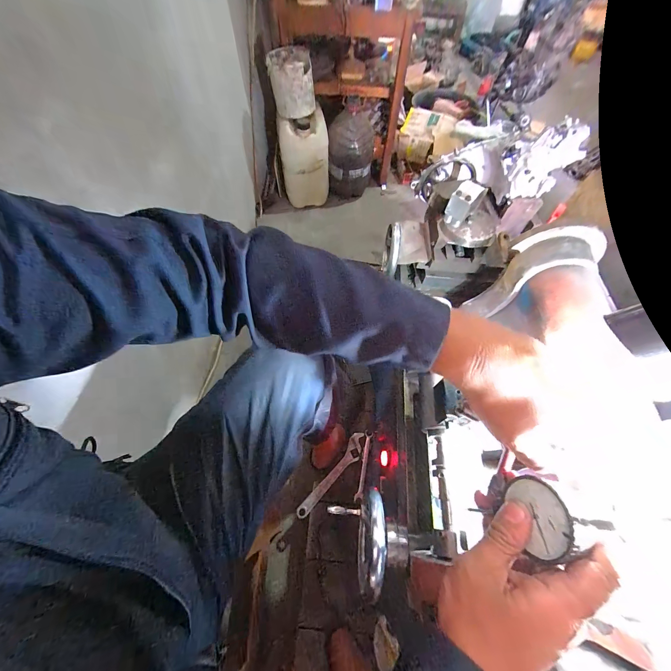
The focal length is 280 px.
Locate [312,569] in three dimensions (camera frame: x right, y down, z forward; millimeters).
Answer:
(-63, 638, 772)

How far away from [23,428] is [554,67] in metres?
2.591

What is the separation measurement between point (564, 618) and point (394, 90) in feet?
6.279

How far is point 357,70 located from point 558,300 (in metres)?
1.703

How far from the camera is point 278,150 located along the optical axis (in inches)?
57.84

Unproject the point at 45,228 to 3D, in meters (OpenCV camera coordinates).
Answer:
(-0.180, -0.066, 0.177)

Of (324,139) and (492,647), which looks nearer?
(492,647)

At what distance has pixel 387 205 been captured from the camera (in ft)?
5.834

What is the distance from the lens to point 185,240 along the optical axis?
22.0 centimetres

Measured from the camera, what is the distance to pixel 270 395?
1.406ft

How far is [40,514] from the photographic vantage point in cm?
16.9

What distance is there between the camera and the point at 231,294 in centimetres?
24.1

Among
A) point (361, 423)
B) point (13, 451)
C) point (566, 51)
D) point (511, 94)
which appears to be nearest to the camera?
point (13, 451)

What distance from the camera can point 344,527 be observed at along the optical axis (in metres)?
0.808

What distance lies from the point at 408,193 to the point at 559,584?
187.0cm

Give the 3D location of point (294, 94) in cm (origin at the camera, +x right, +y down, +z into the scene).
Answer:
(-18.8, -111.8, 131.7)

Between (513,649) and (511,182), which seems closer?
(513,649)

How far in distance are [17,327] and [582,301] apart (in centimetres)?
56.4

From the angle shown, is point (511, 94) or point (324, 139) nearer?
point (324, 139)

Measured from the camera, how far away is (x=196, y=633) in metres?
0.315

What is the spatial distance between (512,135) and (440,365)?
5.920 ft

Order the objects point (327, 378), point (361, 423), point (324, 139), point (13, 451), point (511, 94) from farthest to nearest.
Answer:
point (511, 94) → point (324, 139) → point (361, 423) → point (327, 378) → point (13, 451)

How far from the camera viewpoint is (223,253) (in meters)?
0.233
